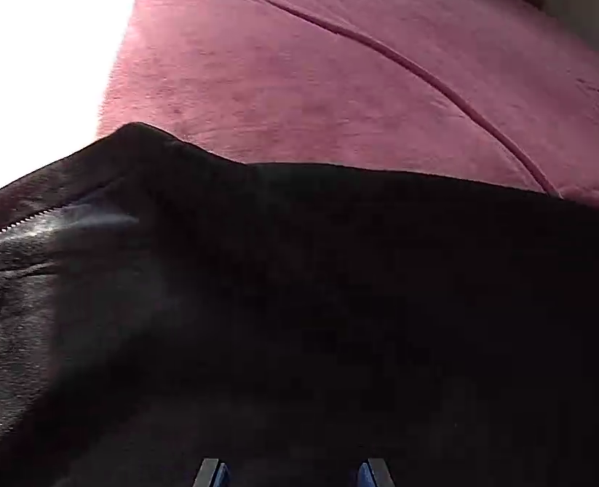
Query: Which object, the spot at pixel [363, 154] or the spot at pixel [39, 384], has more distance to the camera?
Result: The spot at pixel [363, 154]
Query: Which object, the spot at pixel [129, 429] or the spot at pixel [423, 147], has more distance to the camera?
Result: The spot at pixel [423, 147]
Query: Which object, the spot at pixel [238, 127] or the spot at pixel [148, 381], has more distance to the camera?
Result: The spot at pixel [238, 127]
Query: Estimate how far from the lens the spot at pixel [370, 154] is.
Result: 355 millimeters
Query: Estimate the real-world distance between the spot at pixel [423, 147] and the spot at pixel [148, 381].
Result: 311 millimeters
Query: Straight-line distance, the spot at pixel [238, 127] to the spot at pixel [363, 154]?
Result: 99 millimeters
Query: Could you tell me how far apart the spot at pixel [129, 429] and the spot at pixel [39, 384] really are?
Result: 42 millimeters
